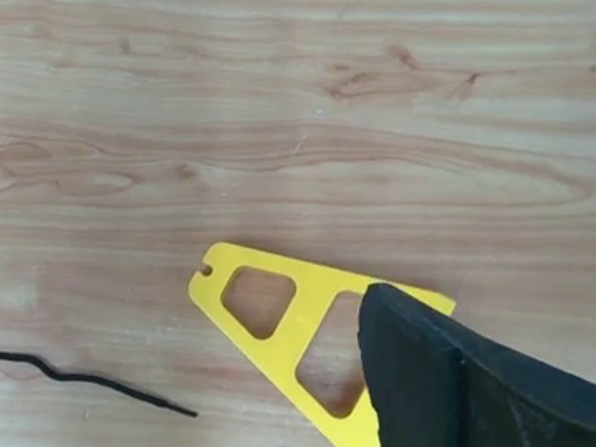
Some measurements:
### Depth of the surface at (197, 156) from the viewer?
403 millimetres

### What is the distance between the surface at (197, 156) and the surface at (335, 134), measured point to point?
79 millimetres

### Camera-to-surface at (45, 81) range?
399 millimetres

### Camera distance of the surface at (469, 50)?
425 millimetres

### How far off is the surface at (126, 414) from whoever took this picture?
384 millimetres

